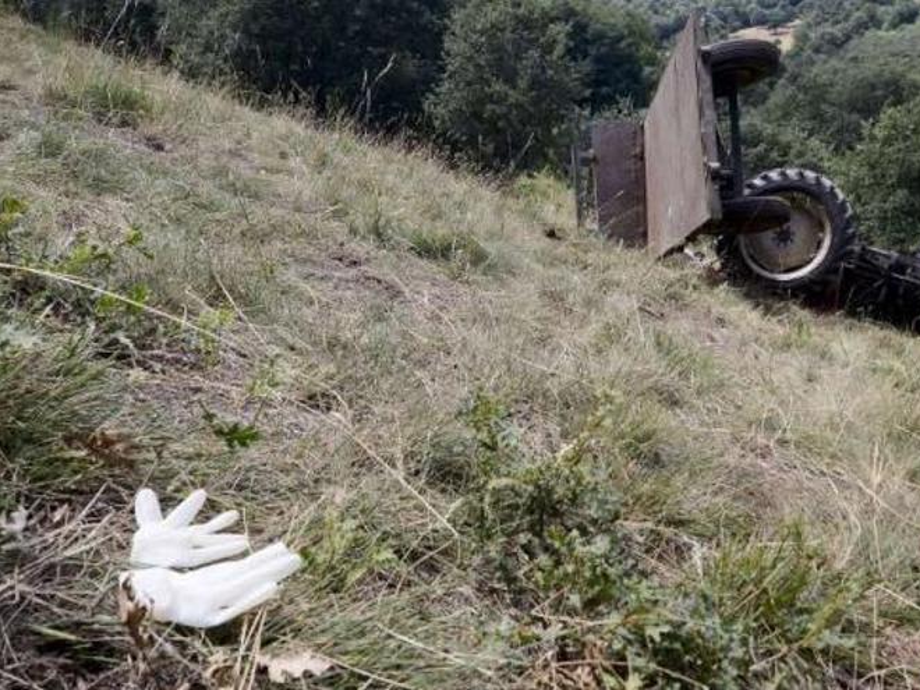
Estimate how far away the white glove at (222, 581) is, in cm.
111.1
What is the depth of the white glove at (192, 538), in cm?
119.7
